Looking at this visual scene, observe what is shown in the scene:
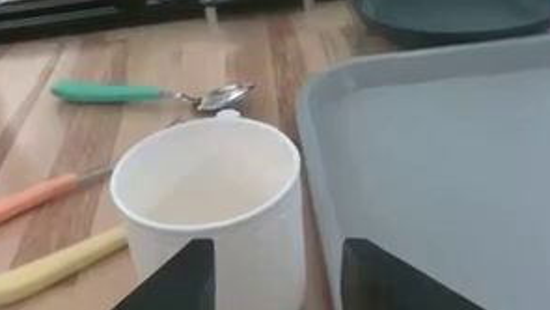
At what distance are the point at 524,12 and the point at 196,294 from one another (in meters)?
0.56

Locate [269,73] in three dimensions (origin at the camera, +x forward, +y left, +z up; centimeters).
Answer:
(54.5, 0.7, 7.2)

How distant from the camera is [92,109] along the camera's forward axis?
1.713ft

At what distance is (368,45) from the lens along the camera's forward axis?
1.893 ft

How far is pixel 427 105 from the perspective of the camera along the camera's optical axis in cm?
47.1

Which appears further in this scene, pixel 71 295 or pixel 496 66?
pixel 496 66

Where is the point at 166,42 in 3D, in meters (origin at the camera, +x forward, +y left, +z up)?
(0.631, 0.115, 0.119)

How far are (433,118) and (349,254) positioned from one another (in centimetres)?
37.0

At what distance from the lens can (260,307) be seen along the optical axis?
0.28 meters

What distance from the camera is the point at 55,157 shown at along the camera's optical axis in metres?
0.46

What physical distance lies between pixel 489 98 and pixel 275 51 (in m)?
0.21

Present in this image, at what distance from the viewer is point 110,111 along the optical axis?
1.694ft

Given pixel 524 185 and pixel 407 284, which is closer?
pixel 407 284

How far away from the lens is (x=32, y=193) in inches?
16.03

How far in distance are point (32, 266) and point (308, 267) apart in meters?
0.16

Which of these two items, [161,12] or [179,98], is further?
[161,12]

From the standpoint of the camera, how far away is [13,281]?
334mm

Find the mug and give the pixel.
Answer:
(209, 221)
